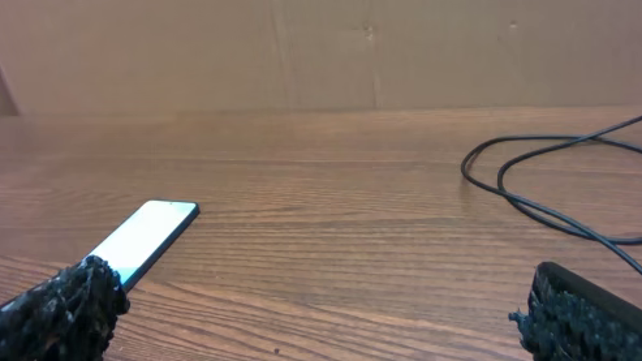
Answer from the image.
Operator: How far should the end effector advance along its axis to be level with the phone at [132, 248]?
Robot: In the pointing direction, the distance still to close between the jaws and the phone at [132, 248] is 256 mm.
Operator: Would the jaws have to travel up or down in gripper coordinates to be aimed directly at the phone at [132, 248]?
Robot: In the tool frame, pointing straight at the phone at [132, 248] requires the gripper to move down.
